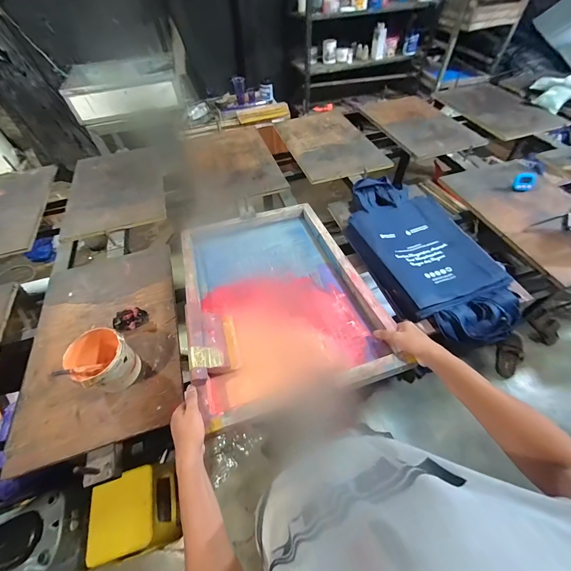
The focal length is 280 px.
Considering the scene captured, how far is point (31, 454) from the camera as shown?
2.056 ft

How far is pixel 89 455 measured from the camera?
2.123ft

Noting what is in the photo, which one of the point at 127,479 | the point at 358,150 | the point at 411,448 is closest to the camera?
the point at 411,448

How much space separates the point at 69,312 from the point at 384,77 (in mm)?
2771

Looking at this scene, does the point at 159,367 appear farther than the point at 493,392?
Yes

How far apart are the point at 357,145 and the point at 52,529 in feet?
7.04

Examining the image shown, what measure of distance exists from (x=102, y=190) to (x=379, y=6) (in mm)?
2264

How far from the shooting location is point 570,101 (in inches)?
61.85

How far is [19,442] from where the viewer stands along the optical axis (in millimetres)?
643

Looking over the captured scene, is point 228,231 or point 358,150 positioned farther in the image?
point 358,150

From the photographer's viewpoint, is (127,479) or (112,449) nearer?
(112,449)

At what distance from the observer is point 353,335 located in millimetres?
658

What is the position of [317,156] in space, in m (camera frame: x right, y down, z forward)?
(0.155, -0.641, 1.358)

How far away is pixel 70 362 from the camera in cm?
64.1

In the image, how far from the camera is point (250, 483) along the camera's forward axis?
1.40m

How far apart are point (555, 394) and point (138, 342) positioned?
2176mm

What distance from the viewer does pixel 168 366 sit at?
0.74 meters

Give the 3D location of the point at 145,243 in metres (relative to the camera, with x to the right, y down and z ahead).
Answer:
(-1.241, -0.375, 2.423)

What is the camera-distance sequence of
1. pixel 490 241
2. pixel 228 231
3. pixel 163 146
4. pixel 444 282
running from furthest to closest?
pixel 163 146 → pixel 490 241 → pixel 228 231 → pixel 444 282

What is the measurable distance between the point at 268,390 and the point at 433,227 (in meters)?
0.77

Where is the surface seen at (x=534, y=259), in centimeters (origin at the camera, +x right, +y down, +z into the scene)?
(84.4, -9.2, 94.8)

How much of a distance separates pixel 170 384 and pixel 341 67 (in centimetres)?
258.9

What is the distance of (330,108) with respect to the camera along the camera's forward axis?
2453mm
